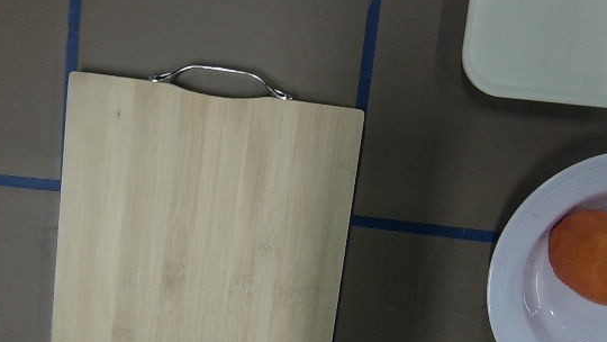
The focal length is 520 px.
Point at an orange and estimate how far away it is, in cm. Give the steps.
Pixel: (600, 249)
Edge pixels: (600, 210), (600, 303)
Size in pixels = 303 − 210 = 93 px
Actual size ≈ 7.0 cm
Depth = focal length × actual size ÷ size in pixels = 520 × 7.0 ÷ 93 = 39.1 cm
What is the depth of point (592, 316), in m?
0.450
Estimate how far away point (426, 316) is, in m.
0.454
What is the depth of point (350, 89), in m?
0.426
